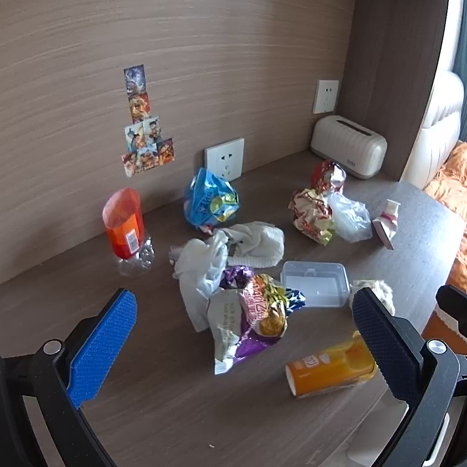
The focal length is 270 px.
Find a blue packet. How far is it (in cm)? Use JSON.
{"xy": [210, 202], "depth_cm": 39.5}
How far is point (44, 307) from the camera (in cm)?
28.0
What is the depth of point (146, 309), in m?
0.305
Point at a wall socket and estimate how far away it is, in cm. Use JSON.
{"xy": [223, 159], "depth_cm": 47.1}
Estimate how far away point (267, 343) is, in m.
0.264
